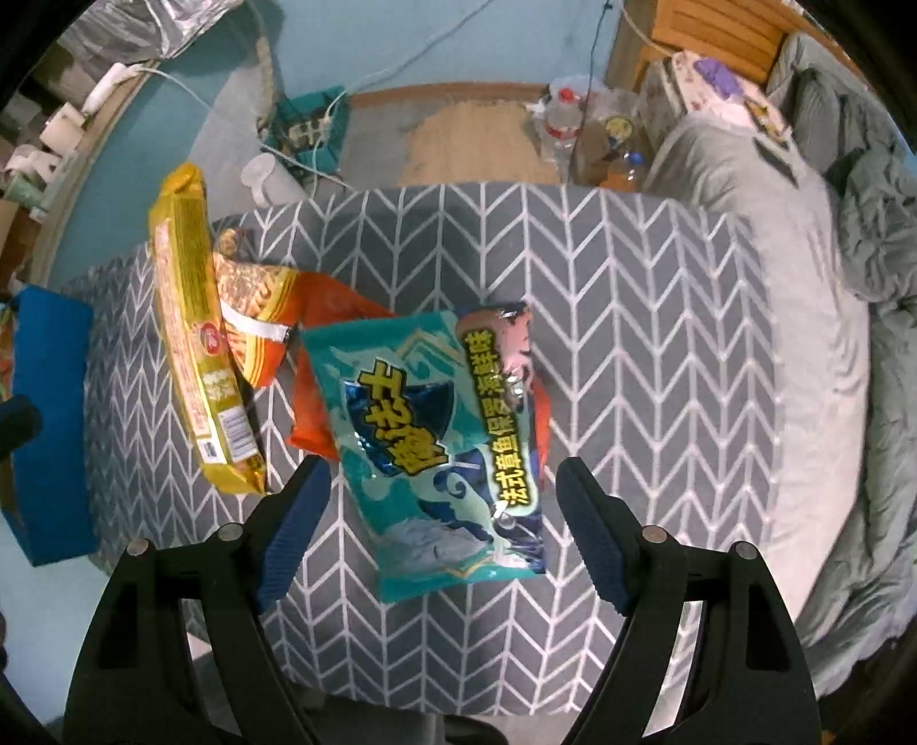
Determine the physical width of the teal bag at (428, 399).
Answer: 8.7cm
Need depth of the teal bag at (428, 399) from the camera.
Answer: 14.8cm
